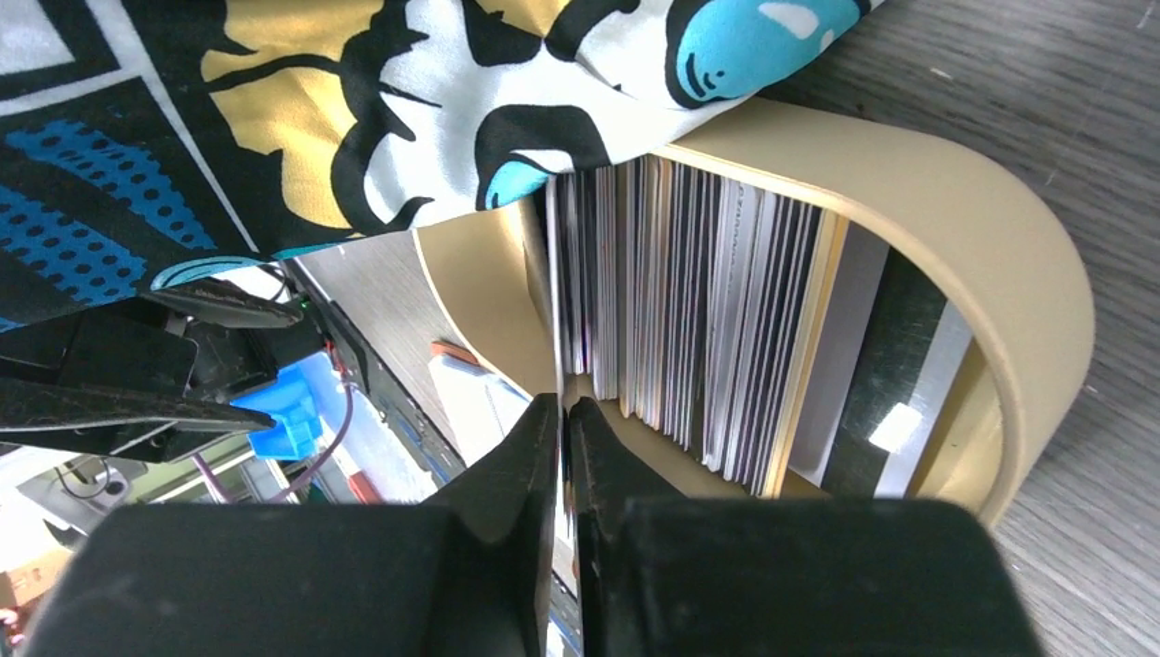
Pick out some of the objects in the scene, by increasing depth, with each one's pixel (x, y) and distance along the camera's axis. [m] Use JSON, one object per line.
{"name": "beige curved record holder", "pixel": [1021, 285], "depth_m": 0.083}
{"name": "colorful cartoon print fabric", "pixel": [145, 144], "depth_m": 0.085}

